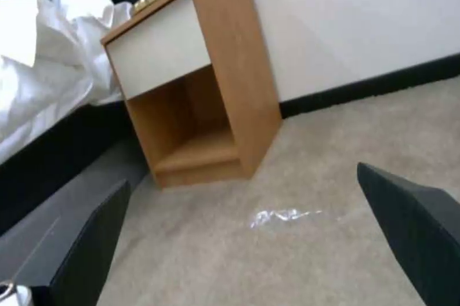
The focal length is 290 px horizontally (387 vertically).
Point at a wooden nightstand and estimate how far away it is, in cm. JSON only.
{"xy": [188, 58], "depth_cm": 77.0}
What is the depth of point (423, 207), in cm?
9.0
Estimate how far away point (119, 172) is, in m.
1.049
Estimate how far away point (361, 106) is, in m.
0.873
